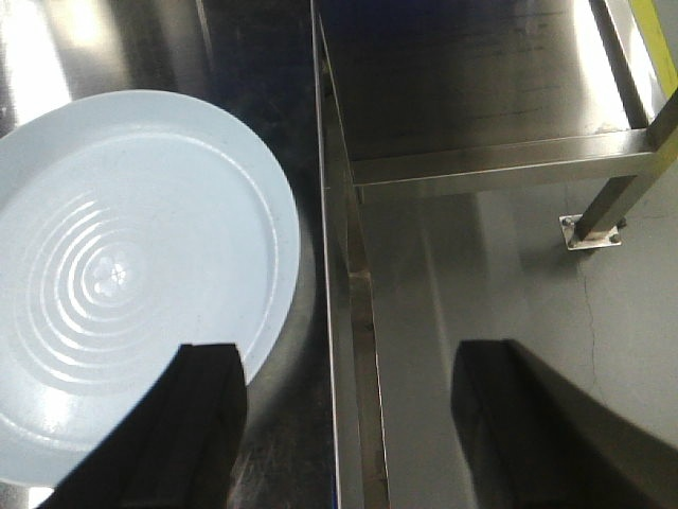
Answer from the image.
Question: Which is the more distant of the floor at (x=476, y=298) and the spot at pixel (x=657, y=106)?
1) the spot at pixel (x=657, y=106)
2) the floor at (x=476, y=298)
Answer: 2

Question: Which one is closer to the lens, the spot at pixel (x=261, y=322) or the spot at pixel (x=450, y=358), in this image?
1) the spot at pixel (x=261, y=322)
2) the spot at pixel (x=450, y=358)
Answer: 1

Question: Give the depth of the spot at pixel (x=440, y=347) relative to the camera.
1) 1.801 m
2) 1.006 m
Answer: 2

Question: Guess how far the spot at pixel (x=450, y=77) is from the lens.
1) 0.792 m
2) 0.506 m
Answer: 1

